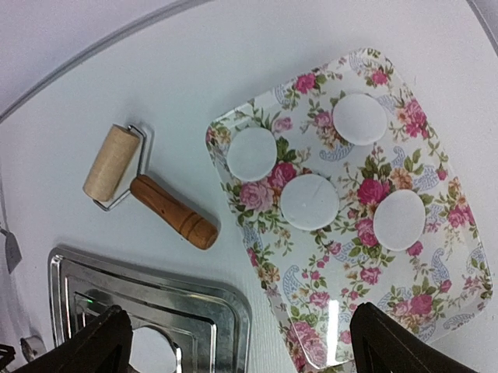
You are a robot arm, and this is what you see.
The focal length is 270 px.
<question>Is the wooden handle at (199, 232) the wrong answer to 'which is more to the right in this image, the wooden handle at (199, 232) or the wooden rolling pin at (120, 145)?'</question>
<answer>No</answer>
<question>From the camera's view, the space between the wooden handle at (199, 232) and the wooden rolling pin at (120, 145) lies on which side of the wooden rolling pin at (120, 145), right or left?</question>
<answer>Right</answer>
